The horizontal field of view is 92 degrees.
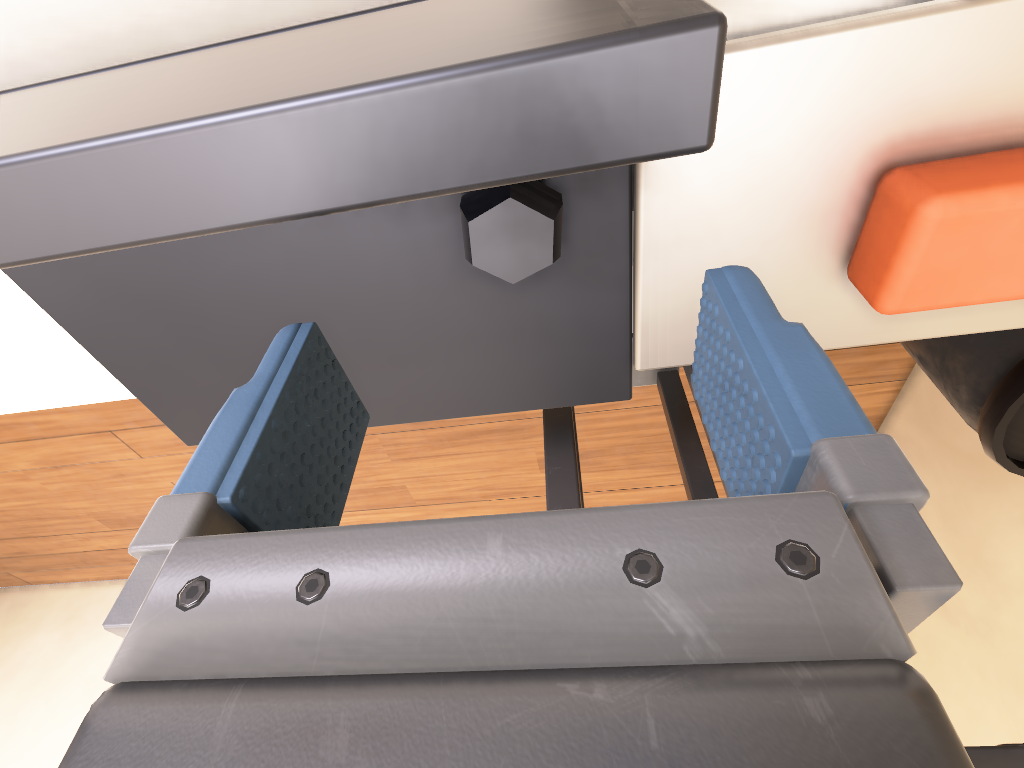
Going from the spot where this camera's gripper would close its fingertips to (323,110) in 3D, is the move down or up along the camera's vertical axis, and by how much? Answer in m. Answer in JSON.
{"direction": "up", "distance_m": 0.036}

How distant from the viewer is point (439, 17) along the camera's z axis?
11.0cm

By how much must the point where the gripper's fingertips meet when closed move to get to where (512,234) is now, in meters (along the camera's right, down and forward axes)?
(0.000, -0.044, 0.041)

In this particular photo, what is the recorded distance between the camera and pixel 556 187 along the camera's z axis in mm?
176

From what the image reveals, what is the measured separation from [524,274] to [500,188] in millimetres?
32

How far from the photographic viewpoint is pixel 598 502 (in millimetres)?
1733

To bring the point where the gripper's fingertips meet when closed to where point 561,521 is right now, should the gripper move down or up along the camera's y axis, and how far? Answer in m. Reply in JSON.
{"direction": "down", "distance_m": 0.027}

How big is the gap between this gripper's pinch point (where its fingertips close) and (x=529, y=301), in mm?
86

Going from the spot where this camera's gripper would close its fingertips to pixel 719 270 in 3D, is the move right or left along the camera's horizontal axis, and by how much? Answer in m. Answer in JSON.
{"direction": "right", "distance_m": 0.046}

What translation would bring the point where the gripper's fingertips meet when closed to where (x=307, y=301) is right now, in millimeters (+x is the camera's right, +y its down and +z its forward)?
(-89, -28, 82)

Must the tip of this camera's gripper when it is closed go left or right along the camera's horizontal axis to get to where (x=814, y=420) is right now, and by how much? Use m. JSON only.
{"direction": "right", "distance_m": 0.047}

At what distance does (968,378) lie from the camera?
1.824 ft

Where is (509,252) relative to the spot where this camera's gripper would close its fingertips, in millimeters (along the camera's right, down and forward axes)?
(-1, -39, 46)

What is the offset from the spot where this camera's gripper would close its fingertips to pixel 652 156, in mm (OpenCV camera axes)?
(24, -31, -47)

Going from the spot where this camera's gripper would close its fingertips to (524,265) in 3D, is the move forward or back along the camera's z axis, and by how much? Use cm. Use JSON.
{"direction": "forward", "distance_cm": 5.0}

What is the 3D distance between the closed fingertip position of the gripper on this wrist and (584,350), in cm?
10.7

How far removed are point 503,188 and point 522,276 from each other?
0.033m

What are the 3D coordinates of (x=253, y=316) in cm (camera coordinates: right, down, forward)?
(-11.6, -3.0, 22.0)

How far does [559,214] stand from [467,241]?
0.112 ft

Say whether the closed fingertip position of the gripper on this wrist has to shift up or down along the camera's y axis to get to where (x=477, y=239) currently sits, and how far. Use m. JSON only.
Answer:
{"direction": "up", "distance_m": 0.043}
